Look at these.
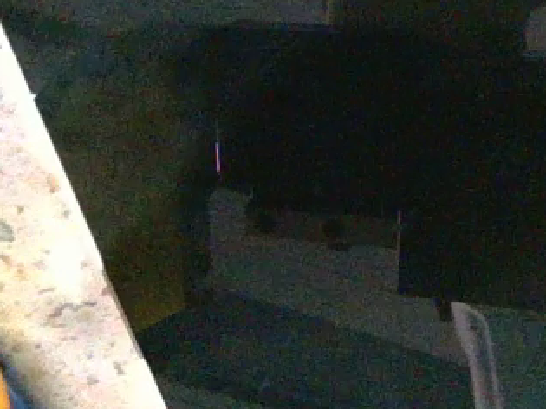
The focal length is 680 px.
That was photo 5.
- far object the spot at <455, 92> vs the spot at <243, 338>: the spot at <243, 338>
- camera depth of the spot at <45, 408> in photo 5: 12.0 cm
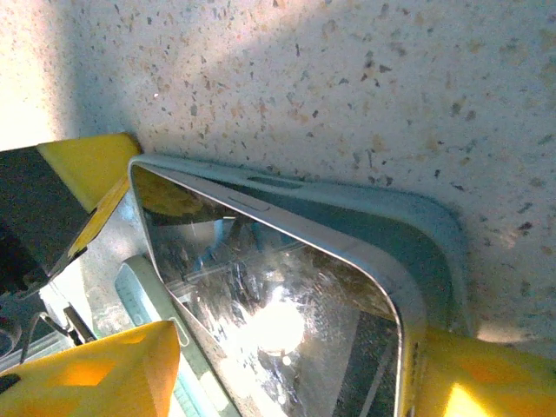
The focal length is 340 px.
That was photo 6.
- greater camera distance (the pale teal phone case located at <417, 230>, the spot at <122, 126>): the spot at <122, 126>
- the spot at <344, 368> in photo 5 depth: 10.5 cm
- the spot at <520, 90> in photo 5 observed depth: 8.2 cm
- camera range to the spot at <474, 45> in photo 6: 6.5 cm
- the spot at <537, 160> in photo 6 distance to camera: 6.4 cm
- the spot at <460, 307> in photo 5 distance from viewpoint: 9.7 cm
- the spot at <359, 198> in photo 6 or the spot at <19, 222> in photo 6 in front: the spot at <359, 198> in photo 6
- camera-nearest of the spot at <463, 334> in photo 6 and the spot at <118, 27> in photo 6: the spot at <463, 334> in photo 6
